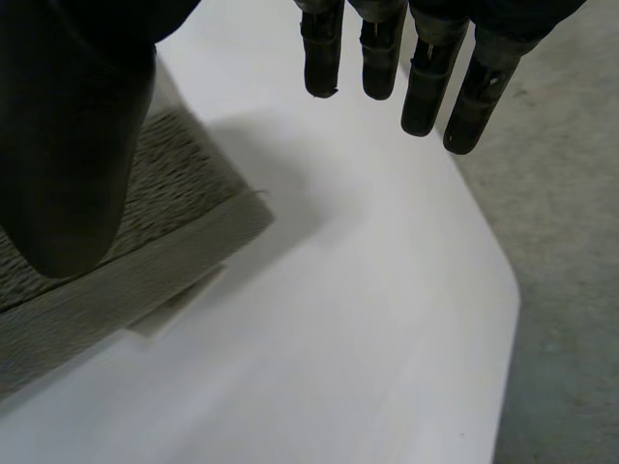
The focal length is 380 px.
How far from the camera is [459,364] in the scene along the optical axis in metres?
0.327

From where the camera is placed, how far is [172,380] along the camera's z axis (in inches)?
6.01

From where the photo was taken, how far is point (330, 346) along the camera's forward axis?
219 mm

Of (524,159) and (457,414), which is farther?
(524,159)

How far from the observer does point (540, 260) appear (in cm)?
51.4

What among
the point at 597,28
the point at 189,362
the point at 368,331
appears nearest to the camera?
the point at 189,362

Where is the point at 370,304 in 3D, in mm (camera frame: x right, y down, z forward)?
(44, 52, 260)

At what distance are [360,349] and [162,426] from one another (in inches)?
5.06

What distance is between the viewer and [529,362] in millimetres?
578

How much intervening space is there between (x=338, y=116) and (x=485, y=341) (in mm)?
268

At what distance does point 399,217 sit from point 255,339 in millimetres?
200

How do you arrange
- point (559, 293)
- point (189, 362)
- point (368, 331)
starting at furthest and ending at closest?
point (559, 293) > point (368, 331) > point (189, 362)

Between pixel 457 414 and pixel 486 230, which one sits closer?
pixel 457 414

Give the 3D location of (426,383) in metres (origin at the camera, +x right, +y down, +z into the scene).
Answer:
(0.088, 0.114, 0.278)

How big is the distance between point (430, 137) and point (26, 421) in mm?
481

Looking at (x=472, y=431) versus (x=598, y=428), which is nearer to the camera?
(x=472, y=431)

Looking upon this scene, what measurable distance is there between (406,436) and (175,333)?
0.171m

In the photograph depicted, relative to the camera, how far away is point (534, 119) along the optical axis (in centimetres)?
45.6

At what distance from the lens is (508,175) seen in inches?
19.51

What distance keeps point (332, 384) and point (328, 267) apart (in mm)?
70

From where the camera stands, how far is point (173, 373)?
154 millimetres

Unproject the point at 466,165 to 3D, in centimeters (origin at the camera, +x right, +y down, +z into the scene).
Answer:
(21.9, -8.6, 51.9)

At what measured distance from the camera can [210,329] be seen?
17.2 centimetres
